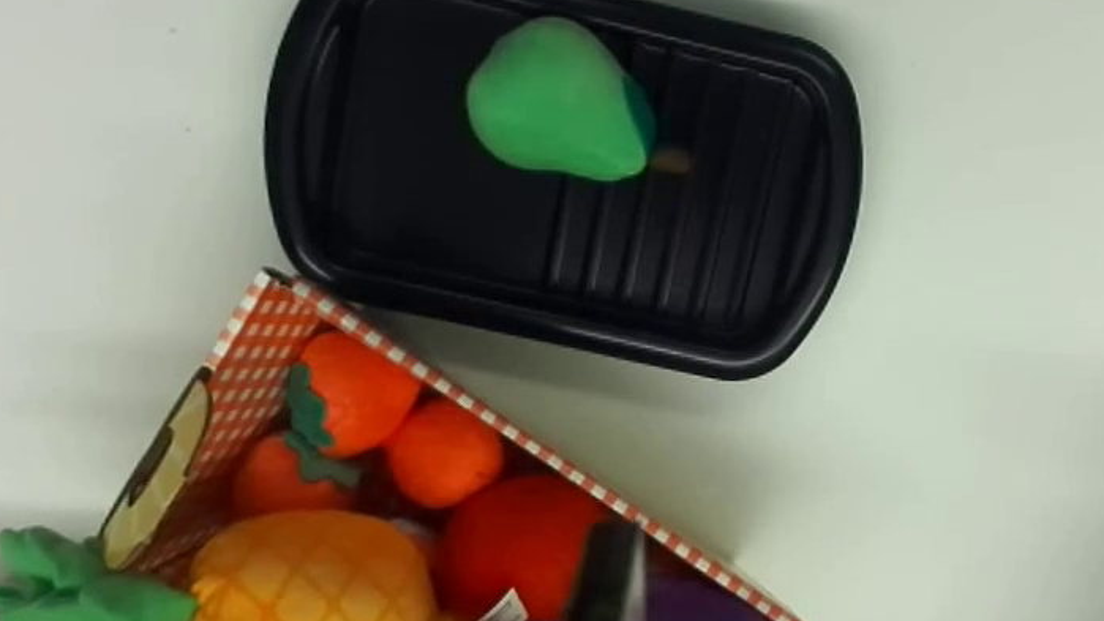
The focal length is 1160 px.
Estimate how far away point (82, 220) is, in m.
0.527
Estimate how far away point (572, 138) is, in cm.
48.1
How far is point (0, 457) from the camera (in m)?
0.551
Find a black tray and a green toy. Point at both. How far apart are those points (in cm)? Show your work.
Black tray: pixel (754, 291), depth ≈ 53.6 cm
Green toy: pixel (556, 101), depth ≈ 47.3 cm
Offset in the image plane ≈ 10.8 cm
Depth offset = 53.6 - 47.3 = 6.3 cm
Straight-line distance = sqrt(offset in the image plane^2 + depth offset^2) = sqrt(10.8^2 + 6.3^2) = 12.5 cm
